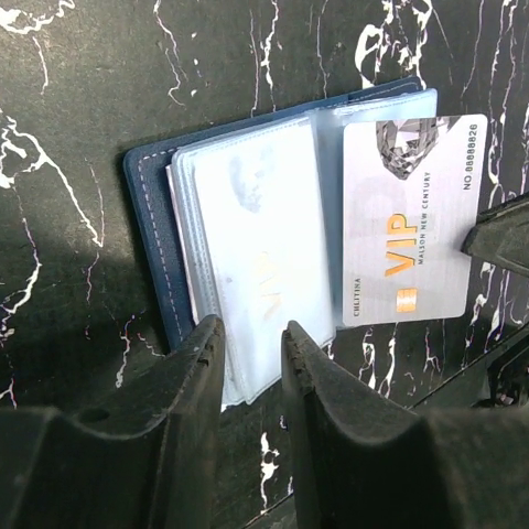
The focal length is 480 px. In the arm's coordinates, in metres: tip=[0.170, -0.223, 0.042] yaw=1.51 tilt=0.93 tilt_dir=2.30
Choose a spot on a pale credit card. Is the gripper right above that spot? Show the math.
Pale credit card: at (413, 159)
Spot straight below the gripper: (218, 312)
Error right in the picture ≈ 0.072 m
Error up in the picture ≈ 0.049 m
Picture right, in the arm's axes = (cos(yaw), sin(yaw)) = (cos(1.51), sin(1.51)) = (0.061, 0.998)
Picture up, in the arm's axes = (-sin(yaw), cos(yaw)) = (-0.998, 0.061)
Move = error right × picture right + error up × picture up = 0.072 × (0.061, 0.998) + 0.049 × (-0.998, 0.061) = (-0.045, 0.075) m
New position = tip + move = (0.170, -0.223) + (-0.045, 0.075) = (0.125, -0.148) m
Length of the move = √((-0.045)² + 0.075²) = 0.087 m
Lined up (within 0.02 m)? 0.087 ≥ 0.02, so no
